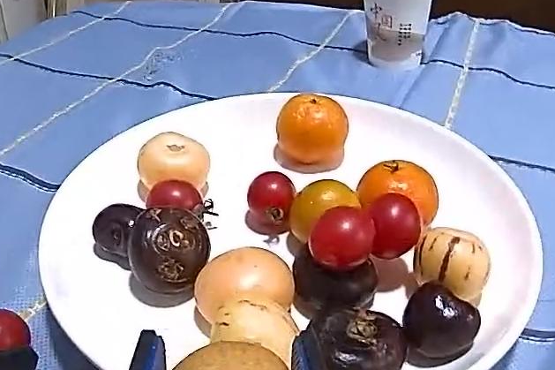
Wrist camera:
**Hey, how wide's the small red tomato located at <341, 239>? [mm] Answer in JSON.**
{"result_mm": 28}

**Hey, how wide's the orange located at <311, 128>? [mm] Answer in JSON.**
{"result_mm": 45}

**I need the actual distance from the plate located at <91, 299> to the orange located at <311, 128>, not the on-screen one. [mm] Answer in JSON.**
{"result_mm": 170}

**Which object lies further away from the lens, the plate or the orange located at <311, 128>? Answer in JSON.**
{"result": "orange"}

